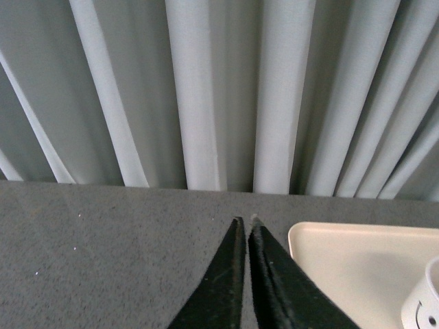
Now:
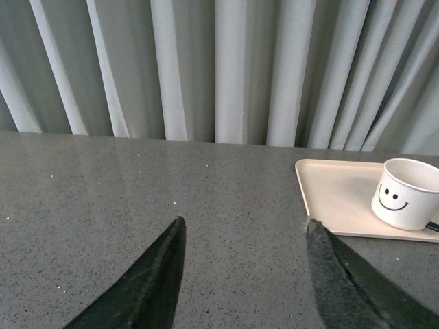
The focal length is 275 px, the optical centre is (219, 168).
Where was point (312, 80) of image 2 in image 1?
[312, 110]
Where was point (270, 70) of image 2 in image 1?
[253, 98]
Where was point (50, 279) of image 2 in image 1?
out of view
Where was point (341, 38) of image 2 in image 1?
[353, 57]
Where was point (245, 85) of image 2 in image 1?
[218, 121]
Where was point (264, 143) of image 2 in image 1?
[250, 187]
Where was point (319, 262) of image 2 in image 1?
on the gripper
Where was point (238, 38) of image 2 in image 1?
[201, 58]
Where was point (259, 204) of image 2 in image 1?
hidden
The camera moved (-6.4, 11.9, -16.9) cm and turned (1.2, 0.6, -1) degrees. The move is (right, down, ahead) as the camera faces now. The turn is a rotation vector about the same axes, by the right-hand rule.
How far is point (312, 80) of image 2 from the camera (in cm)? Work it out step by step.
Match in image 1: (312, 110)
Lens distortion: small
Without the rotation = (312, 110) rotated by (-1.2, -0.6, 1) degrees = (309, 118)
Parallax in y = 118 − 80 = 38 px
Pixels from centre = 118 − 168 = -50 px
Depth = (focal length × move down − pixels from centre × move ahead) ÷ parallax = (275 × 11.9 − (-50) × (-16.9)) ÷ 38 = (3272.5 − 845) ÷ 38 = 2427.5 ÷ 38 = 63.9 cm
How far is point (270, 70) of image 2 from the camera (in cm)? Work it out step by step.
Match in image 1: (253, 98)
Lens distortion: small
Without the rotation = (253, 98) rotated by (-1.2, -0.6, 1) degrees = (251, 105)
Parallax in y = 105 − 70 = 35 px
Pixels from centre = 105 − 168 = -63 px
Depth = (focal length × move down − pixels from centre × move ahead) ÷ parallax = (275 × 11.9 − (-63) × (-16.9)) ÷ 35 = (3272.5 − 1064.7) ÷ 35 = 2207.8 ÷ 35 = 63.1 cm
